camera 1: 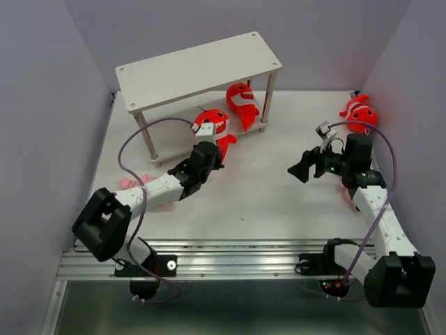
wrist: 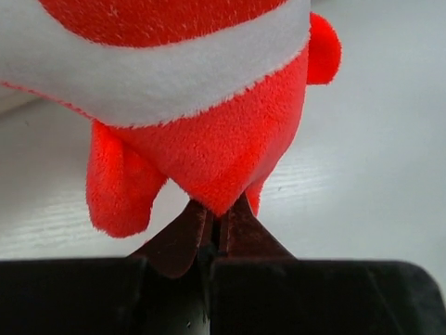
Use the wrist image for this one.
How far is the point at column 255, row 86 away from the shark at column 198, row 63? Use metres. ~0.018 m
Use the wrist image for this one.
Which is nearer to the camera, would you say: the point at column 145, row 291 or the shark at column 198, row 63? the point at column 145, row 291
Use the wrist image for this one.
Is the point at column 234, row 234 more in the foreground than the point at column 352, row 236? yep
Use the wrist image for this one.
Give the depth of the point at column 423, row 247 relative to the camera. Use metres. ~0.307 m
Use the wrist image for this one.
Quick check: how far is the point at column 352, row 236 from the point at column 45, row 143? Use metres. ~0.243 m
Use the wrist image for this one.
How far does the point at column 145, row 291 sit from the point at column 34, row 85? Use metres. ~0.062 m
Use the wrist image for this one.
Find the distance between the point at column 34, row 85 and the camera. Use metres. ~0.083 m
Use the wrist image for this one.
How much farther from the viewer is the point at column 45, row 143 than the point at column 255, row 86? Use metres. ~0.158 m
